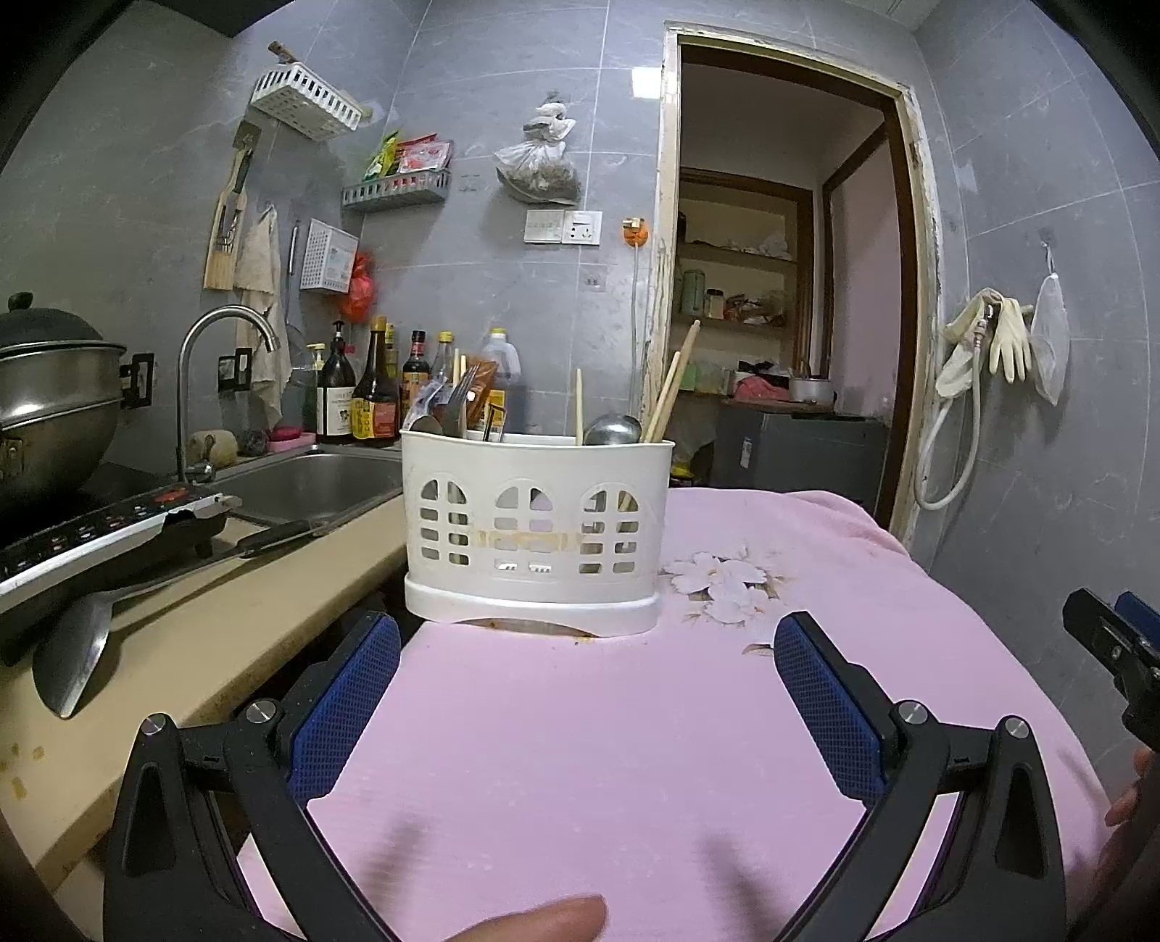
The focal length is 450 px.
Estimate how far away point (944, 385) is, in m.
0.745
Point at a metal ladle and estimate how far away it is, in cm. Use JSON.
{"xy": [613, 430], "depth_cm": 32.9}
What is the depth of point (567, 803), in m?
0.154
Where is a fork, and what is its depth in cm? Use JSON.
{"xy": [459, 406], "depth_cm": 31.7}
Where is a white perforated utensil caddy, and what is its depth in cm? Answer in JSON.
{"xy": [537, 522], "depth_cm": 27.4}
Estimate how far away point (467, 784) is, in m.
0.157
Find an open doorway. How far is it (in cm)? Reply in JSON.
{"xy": [784, 290], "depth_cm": 204.0}
